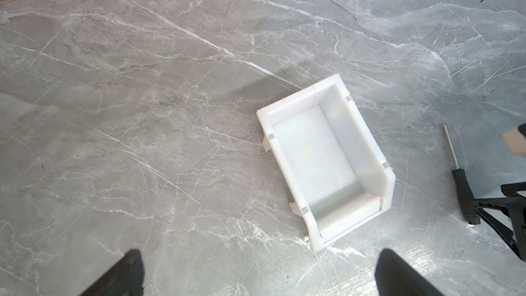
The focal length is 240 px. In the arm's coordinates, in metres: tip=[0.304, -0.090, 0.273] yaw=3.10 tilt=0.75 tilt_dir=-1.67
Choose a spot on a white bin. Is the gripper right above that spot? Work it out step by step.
White bin: at (313, 153)
Spot straight below the gripper: (255, 219)
Error right in the picture ≈ 0.086 m
Error up in the picture ≈ 0.088 m
Picture right, in the arm's axes = (cos(yaw), sin(yaw)) = (cos(3.10), sin(3.10)) = (-0.999, 0.042)
Picture up, in the arm's axes = (-sin(yaw), cos(yaw)) = (-0.042, -0.999)
Move = error right × picture right + error up × picture up = 0.086 × (-0.999, 0.042) + 0.088 × (-0.042, -0.999) = (-0.090, -0.084) m
Target = tip + move = (0.304, -0.090) + (-0.090, -0.084) = (0.214, -0.174) m
Length of the move = √((-0.090)² + (-0.084)²) = 0.123 m
Lined up (within 0.02 m)? 0.123 ≥ 0.02, so no
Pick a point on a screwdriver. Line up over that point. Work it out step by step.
Screwdriver: at (463, 189)
Spot straight below the gripper: (255, 219)
Error right in the picture ≈ 0.307 m
Error up in the picture ≈ 0.038 m
Picture right, in the arm's axes = (cos(yaw), sin(yaw)) = (cos(3.10), sin(3.10)) = (-0.999, 0.042)
Picture up, in the arm's axes = (-sin(yaw), cos(yaw)) = (-0.042, -0.999)
Move = error right × picture right + error up × picture up = 0.307 × (-0.999, 0.042) + 0.038 × (-0.042, -0.999) = (-0.308, -0.025) m
Target = tip + move = (0.304, -0.090) + (-0.308, -0.025) = (-0.004, -0.115) m
Length of the move = √((-0.308)² + (-0.025)²) = 0.309 m
Lined up to begin with (within 0.02 m)? 0.309 ≥ 0.02, so no
